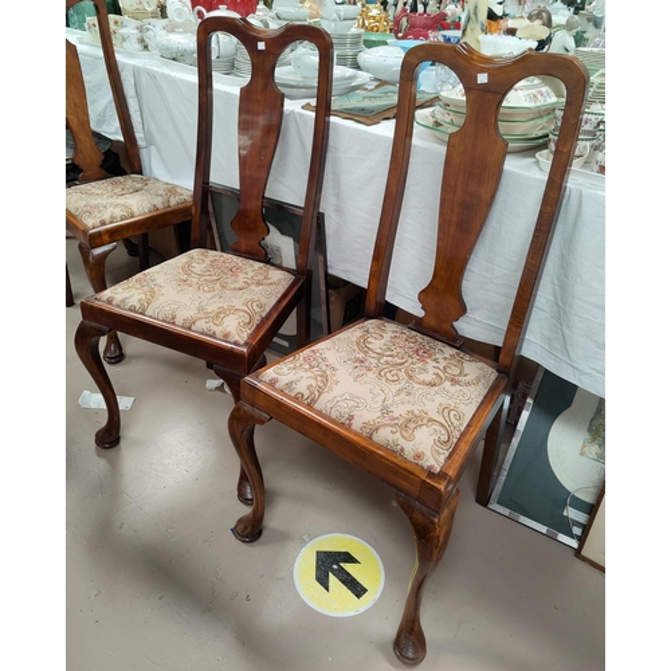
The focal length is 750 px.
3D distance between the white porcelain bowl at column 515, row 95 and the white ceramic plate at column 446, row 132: 0.17 m.
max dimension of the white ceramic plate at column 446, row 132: 0.30 m.
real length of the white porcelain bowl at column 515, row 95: 0.24 m.
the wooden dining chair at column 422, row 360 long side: 1.21 m.
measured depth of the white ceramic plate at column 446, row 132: 1.63 m.
